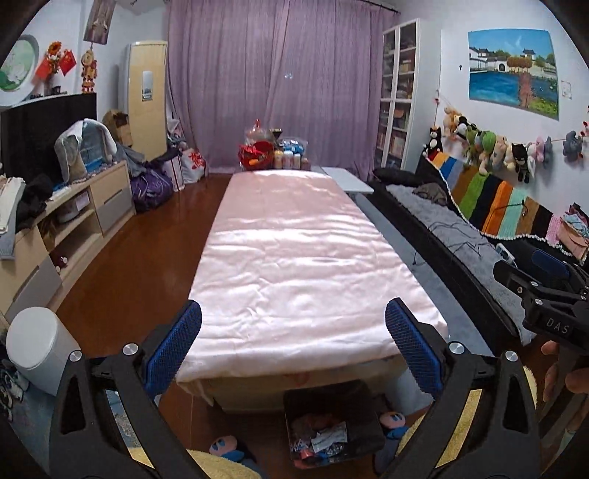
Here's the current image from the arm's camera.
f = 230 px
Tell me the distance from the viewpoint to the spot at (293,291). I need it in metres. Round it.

0.5 m.

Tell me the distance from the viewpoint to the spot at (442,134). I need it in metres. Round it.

1.6 m.

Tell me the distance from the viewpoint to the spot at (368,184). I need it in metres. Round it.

2.0 m.

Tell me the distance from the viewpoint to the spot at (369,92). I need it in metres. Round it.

2.2 m.

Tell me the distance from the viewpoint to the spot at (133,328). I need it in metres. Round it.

0.7 m.

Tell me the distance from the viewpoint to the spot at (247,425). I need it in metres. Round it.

0.5 m.

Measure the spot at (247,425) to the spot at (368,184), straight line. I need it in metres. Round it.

2.0 m.

